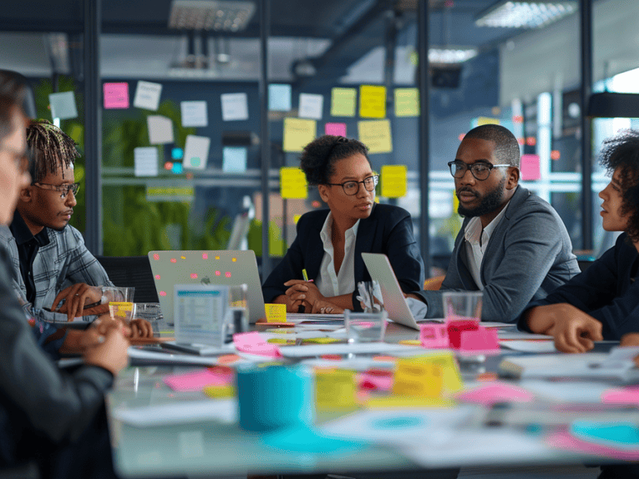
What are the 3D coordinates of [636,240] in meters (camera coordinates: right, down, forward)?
(0.87, 0.00, 1.89)

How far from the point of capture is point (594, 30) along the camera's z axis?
5336 mm

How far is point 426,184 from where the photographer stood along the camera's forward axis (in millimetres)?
5119

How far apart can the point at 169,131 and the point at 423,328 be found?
3735mm

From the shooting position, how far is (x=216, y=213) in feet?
16.6

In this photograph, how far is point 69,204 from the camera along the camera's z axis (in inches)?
93.2

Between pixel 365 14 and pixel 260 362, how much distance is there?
429cm

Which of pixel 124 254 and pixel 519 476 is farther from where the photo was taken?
pixel 124 254

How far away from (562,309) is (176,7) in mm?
4168

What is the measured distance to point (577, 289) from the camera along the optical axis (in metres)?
2.05

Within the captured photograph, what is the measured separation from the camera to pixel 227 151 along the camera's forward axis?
5.09 metres

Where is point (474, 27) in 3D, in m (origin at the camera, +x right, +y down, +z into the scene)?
(1.17, -1.61, 5.28)

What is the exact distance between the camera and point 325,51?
5177 mm

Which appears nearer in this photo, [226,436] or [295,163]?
[226,436]

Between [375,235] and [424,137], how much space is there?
7.98 ft

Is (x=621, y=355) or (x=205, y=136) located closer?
(x=621, y=355)

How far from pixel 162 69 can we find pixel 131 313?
3481mm

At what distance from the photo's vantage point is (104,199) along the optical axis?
492cm

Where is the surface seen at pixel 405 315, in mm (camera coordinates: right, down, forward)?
(236, 207, 1918)

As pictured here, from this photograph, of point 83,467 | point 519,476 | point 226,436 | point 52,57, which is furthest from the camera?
point 52,57

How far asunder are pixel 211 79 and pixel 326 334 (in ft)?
11.9

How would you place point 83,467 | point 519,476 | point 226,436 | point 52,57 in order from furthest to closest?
point 52,57 → point 519,476 → point 83,467 → point 226,436

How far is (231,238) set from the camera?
16.4 ft
